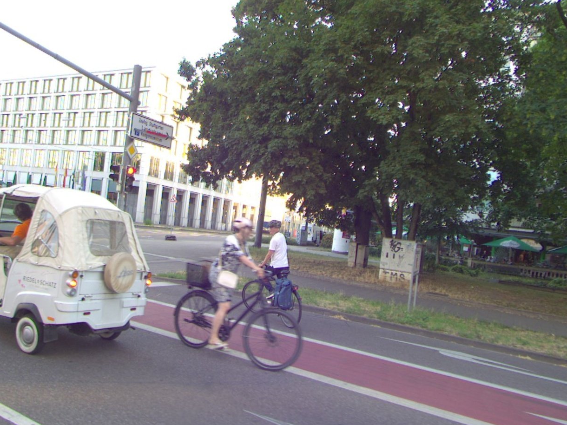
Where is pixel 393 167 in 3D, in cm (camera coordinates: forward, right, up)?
(1383, 309, 122)

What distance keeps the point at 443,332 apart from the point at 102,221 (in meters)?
7.62

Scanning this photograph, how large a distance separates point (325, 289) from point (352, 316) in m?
3.95

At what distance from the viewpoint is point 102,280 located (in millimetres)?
4694

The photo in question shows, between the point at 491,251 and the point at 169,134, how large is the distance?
39.7 metres

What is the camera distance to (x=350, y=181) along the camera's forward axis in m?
18.9

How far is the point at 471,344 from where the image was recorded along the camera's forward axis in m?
9.43

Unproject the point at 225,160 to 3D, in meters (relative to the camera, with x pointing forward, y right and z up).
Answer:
(18.93, -2.46, 2.09)

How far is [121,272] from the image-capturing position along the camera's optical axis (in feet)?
15.5

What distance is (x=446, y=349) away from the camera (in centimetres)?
865

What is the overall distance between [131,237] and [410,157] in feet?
32.6

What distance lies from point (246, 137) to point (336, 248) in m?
24.1

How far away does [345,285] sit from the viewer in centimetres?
1631

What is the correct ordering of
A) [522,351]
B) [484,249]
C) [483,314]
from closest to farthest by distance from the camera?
[522,351] → [483,314] → [484,249]

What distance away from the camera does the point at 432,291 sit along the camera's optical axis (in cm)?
1595

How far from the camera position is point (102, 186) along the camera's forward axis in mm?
70623

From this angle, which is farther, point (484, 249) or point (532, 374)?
point (484, 249)

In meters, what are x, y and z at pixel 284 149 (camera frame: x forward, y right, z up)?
(14.80, -0.02, 1.92)

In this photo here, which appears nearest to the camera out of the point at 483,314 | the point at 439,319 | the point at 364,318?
the point at 364,318

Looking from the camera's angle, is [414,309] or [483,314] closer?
[414,309]

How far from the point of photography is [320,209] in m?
22.1

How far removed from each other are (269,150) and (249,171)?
4375 millimetres
